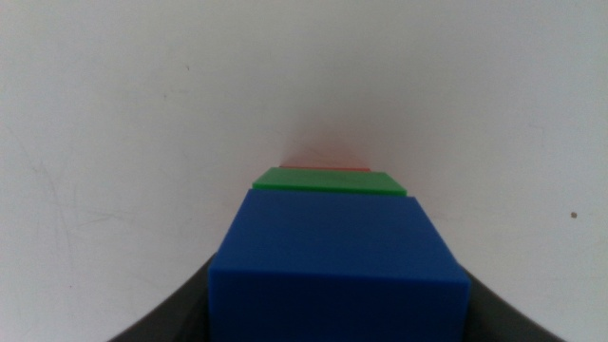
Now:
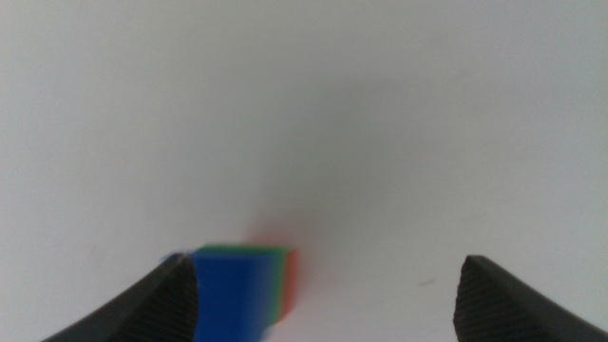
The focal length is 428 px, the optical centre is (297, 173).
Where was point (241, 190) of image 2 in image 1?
[264, 75]
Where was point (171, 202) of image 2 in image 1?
[148, 97]
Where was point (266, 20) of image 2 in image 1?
out of view
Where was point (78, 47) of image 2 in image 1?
out of view
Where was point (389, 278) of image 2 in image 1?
[496, 207]
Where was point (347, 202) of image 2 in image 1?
[435, 92]
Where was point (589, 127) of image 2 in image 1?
out of view
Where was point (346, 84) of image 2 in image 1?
out of view
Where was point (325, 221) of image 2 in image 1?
[400, 123]
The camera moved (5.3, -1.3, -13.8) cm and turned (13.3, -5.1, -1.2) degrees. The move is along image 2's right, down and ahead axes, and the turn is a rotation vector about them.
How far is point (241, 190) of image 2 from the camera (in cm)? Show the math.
In image 1: (264, 75)
Lens distortion: small
Without the rotation = (264, 75) rotated by (-13.3, 5.1, 1.2) degrees = (304, 176)
Parallax in x = 304 - 241 = 63 px
Pixels from centre = 304 - 297 = 7 px
Depth = (focal length * move right - pixels from centre * move ahead) / parallax = (428 * 5.3 - 7 * (-13.8)) / 63 = (2268.4 - (-96.6)) / 63 = 2365 / 63 = 37.5 cm
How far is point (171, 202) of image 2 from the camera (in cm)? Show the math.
In image 1: (148, 97)
Lens distortion: small
Without the rotation = (148, 97) rotated by (-13.3, 5.1, 1.2) degrees = (192, 195)
Parallax in x = 192 - 171 = 21 px
Pixels from centre = 192 - 297 = -105 px
Depth = (focal length * move right - pixels from centre * move ahead) / parallax = (428 * 5.3 - (-105) * (-13.8)) / 21 = (2268.4 - 1449) / 21 = 819.4 / 21 = 39.0 cm
